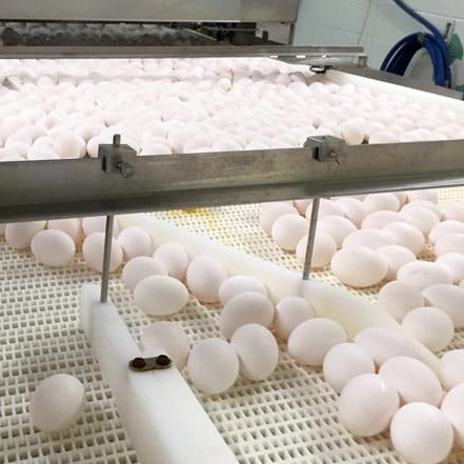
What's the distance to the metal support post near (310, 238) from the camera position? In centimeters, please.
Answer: 94.7 centimeters
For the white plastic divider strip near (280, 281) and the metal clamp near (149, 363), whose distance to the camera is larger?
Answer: The white plastic divider strip
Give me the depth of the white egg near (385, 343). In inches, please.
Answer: 34.3 inches
